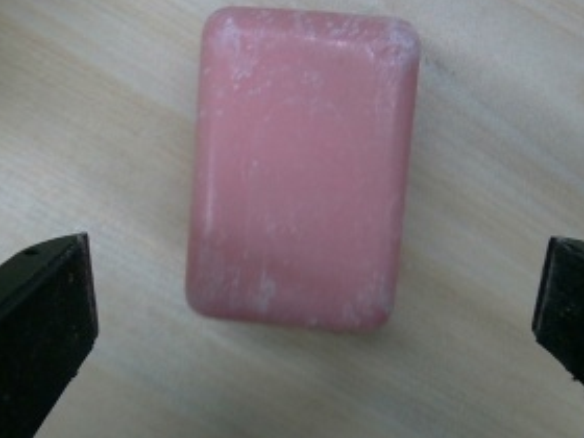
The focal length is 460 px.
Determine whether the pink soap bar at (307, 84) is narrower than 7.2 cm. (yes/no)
Yes.
